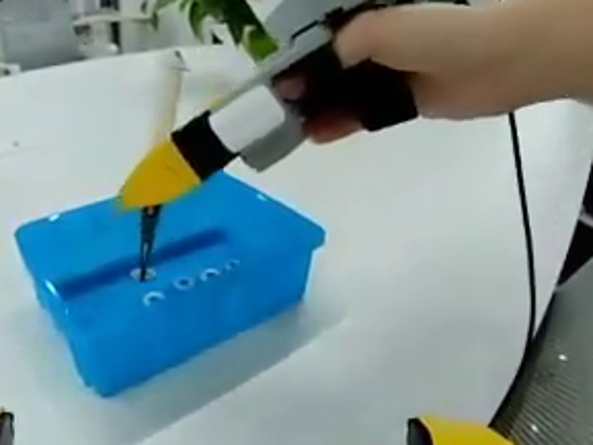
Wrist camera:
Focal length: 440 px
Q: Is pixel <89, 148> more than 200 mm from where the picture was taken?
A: yes
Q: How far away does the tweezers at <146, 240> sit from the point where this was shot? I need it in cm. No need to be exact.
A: 23 cm
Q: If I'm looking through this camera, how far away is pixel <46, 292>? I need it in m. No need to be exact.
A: 0.20 m
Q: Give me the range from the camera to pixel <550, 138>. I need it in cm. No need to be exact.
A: 78 cm
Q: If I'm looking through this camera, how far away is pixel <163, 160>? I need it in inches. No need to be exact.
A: 8 in
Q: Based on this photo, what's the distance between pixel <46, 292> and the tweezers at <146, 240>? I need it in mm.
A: 63 mm
